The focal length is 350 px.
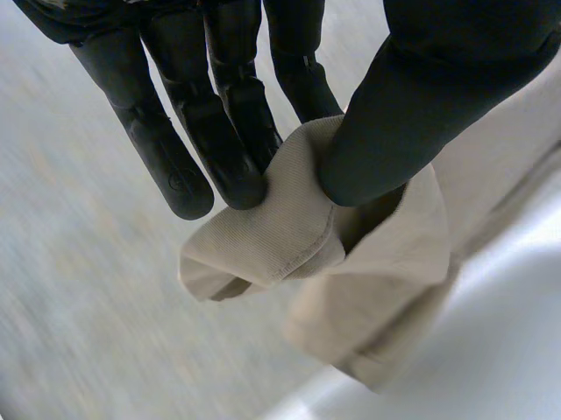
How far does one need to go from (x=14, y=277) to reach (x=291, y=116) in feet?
1.86

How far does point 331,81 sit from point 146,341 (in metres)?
0.61

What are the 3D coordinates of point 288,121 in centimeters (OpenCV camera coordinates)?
(1.5, -18.4, 68.8)

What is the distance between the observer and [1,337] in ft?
1.79

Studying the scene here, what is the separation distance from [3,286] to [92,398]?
23.4cm

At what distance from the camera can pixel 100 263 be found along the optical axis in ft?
1.93

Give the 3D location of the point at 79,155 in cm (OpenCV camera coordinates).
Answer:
(-36.0, -10.3, 60.9)

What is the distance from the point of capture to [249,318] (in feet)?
2.00

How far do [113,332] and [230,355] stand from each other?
0.20 m

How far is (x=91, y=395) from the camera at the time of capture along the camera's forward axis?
0.55m

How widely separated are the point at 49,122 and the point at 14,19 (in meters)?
0.21

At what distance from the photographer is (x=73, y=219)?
59.4cm

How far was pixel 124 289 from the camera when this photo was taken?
1.927ft

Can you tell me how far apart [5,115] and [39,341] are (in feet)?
1.29

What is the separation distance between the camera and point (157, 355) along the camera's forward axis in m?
0.58

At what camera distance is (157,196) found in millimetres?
623

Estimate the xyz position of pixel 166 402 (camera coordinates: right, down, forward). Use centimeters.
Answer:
(-19.0, 31.7, 56.7)

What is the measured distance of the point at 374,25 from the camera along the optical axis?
757mm
